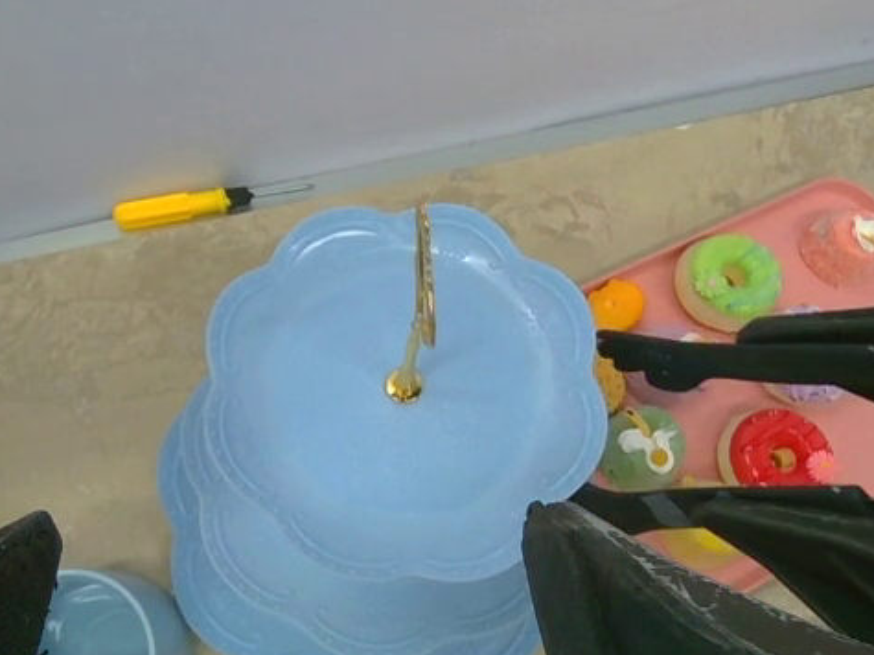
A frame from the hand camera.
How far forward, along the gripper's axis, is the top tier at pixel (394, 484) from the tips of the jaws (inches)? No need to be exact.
4 in.

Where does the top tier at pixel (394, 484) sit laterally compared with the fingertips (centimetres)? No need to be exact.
Right: 3 cm.

